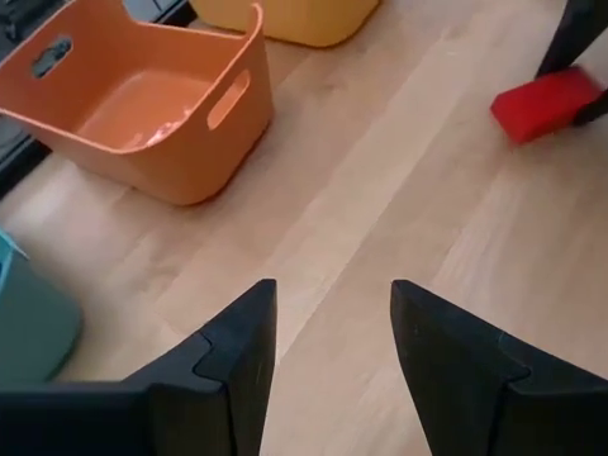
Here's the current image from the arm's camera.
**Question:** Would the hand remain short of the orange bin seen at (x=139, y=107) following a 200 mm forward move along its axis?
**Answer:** Yes

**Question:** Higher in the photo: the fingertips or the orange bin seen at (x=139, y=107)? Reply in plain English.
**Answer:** In the photo, the orange bin seen at (x=139, y=107) appears higher than the fingertips.

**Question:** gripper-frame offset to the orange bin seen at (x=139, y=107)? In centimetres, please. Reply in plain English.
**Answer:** The fingertips will meet the orange bin seen at (x=139, y=107) after a gripper-frame move of 15.2 cm left, 3.5 cm up and 29.5 cm forward.

